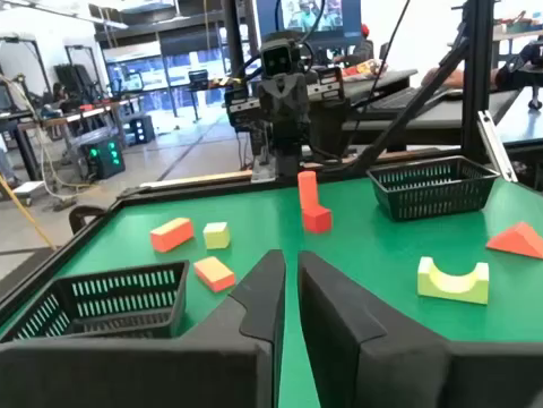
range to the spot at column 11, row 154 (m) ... 4.369
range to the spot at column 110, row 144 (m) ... 4.757
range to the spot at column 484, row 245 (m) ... 0.454
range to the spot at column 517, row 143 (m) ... 0.767
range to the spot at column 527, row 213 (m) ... 0.512
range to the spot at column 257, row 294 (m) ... 0.076
